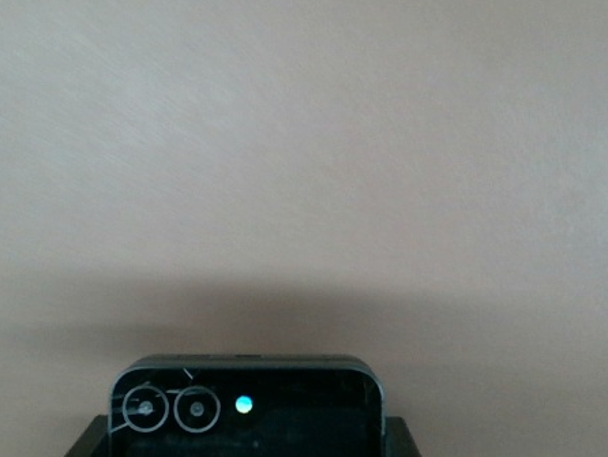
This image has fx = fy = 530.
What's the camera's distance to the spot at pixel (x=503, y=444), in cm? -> 23 cm
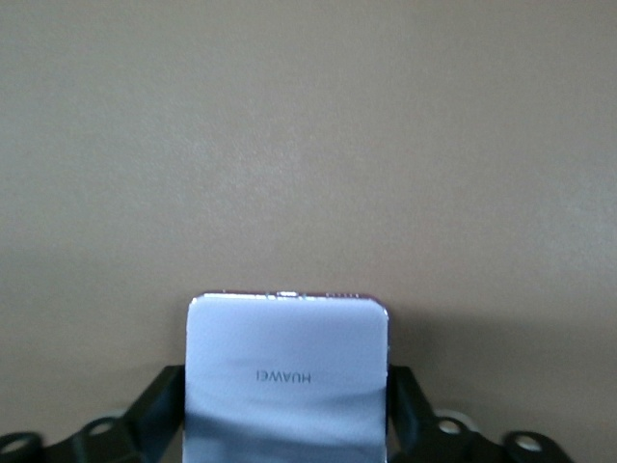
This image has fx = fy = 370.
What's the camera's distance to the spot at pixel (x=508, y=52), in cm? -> 16 cm
